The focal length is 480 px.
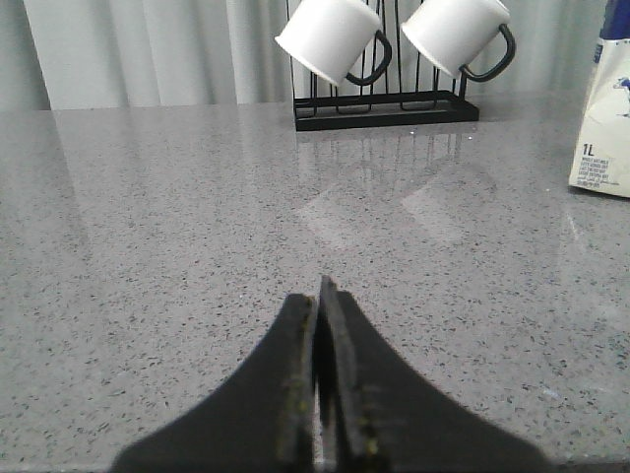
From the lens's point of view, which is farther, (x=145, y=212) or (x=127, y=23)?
(x=127, y=23)

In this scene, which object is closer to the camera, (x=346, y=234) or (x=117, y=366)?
(x=117, y=366)

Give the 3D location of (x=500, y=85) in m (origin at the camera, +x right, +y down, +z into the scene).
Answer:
(0.299, -0.209, 0.786)

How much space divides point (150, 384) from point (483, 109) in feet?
1.859

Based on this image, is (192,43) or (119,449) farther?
(192,43)

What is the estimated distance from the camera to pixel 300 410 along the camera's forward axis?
6.9 cm

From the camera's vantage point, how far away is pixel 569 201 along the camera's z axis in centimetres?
36.8

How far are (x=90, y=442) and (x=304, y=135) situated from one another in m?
0.426

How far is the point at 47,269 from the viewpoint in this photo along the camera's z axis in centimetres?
30.8

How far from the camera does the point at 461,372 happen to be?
0.211m

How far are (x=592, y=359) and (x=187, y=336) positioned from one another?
18.8cm

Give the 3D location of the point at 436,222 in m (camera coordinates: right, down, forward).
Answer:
(0.087, 0.005, 0.346)

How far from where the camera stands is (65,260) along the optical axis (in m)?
0.318

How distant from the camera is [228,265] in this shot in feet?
0.993

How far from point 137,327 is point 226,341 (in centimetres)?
5.0

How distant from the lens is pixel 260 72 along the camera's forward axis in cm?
74.8

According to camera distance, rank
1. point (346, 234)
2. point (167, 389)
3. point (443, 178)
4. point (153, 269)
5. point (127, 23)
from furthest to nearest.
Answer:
point (127, 23)
point (443, 178)
point (346, 234)
point (153, 269)
point (167, 389)

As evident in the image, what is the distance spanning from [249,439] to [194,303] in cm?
21.7

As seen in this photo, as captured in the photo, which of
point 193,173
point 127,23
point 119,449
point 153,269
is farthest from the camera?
point 127,23

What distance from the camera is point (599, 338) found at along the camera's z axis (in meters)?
0.228

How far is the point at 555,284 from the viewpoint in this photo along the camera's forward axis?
0.884ft

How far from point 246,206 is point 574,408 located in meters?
0.264

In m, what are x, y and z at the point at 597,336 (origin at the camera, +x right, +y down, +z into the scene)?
(0.132, 0.057, 0.228)
